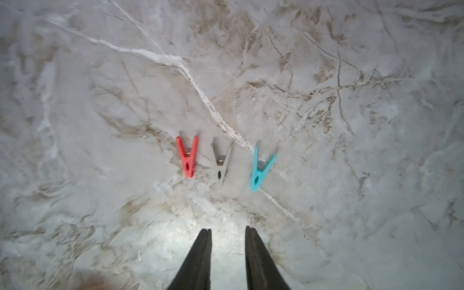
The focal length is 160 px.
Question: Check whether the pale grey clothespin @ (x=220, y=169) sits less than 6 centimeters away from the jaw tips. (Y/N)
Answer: N

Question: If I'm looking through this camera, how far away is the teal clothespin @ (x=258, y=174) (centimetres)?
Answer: About 21.5 centimeters.

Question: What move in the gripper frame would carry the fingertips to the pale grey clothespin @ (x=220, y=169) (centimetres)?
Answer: 1.4 centimeters left, then 4.0 centimeters down, then 12.0 centimeters forward.

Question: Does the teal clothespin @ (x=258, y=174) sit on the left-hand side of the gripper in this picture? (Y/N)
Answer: N

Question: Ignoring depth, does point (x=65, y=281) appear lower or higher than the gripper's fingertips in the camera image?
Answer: Lower.

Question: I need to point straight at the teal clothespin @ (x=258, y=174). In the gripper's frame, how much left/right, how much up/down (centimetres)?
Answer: 3.8 centimeters right, then 4.1 centimeters down.

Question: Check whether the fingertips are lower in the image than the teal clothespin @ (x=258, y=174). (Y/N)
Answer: Y.

